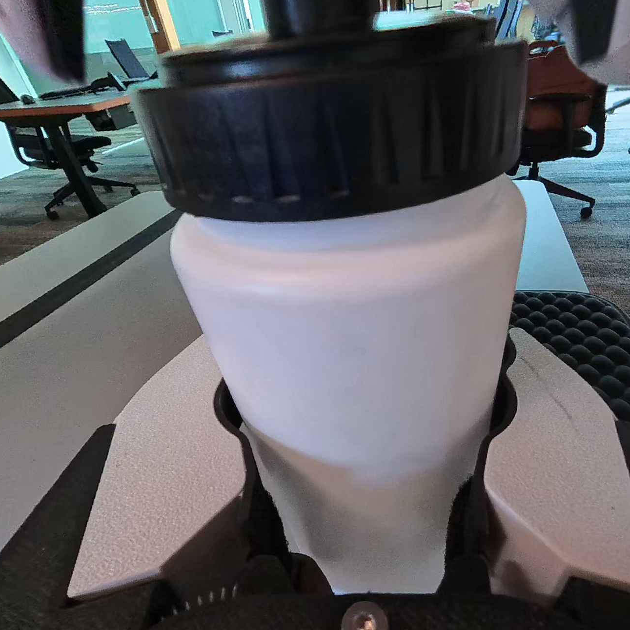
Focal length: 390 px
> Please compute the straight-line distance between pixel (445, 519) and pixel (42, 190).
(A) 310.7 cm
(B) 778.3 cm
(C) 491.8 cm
(C)
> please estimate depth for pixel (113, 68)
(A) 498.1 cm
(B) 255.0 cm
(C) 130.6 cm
(A)
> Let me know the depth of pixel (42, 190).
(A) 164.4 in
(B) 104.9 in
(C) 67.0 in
(A)
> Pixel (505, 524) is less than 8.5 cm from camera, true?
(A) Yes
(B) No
(A)
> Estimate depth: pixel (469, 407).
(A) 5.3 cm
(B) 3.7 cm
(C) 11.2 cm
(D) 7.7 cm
(D)
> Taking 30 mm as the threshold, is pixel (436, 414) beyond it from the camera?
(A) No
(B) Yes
(B)
